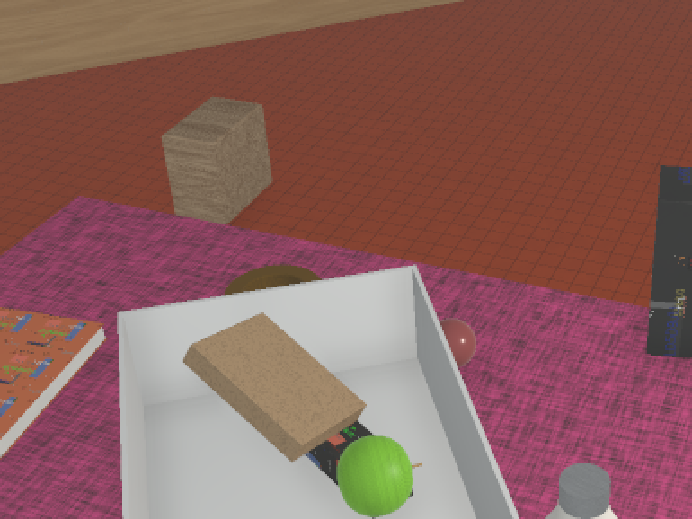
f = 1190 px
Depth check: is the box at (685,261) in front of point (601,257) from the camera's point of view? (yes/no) Yes.
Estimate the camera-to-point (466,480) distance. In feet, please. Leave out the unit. 3.6
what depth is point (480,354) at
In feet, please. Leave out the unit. 4.2
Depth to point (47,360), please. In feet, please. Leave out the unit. 4.3
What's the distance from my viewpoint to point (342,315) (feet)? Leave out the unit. 4.1
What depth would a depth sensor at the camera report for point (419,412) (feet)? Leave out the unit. 4.0
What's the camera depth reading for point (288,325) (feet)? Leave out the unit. 4.1
